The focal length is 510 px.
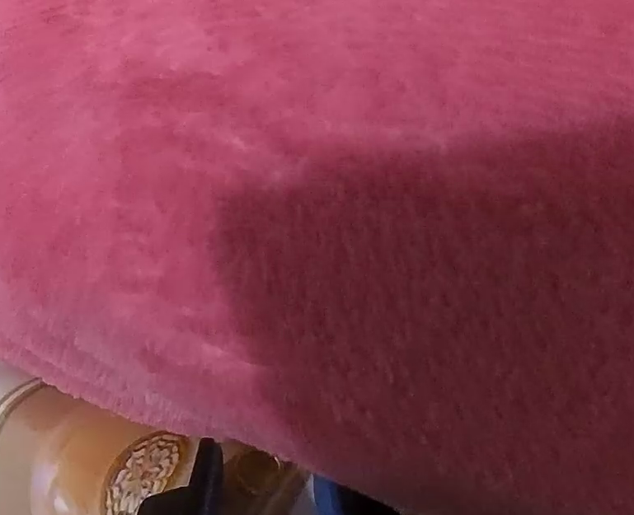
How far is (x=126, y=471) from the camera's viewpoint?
120 mm

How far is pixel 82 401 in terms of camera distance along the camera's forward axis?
0.14 meters

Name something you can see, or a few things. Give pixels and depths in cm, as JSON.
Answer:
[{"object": "pink blanket", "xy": [353, 117], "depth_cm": 4.6}]

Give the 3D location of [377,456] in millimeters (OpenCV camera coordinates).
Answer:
(8, 26, 63)

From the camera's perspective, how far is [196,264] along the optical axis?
0.06m

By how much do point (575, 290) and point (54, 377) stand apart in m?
0.11

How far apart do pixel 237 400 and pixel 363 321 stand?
0.02m

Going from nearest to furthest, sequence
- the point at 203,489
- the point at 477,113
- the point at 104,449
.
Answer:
the point at 477,113 → the point at 203,489 → the point at 104,449

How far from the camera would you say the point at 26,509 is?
4.79 inches

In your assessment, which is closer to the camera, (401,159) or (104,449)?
(401,159)

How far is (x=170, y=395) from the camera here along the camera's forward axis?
0.240 ft

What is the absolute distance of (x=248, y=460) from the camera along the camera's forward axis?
0.385 feet

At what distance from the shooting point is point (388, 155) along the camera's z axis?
1.82 inches

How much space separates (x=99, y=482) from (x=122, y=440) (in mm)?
14

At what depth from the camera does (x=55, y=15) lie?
0.05 m

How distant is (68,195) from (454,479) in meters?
0.06

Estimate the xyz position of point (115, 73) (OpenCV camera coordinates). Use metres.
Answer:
(-0.022, -0.022, 0.053)
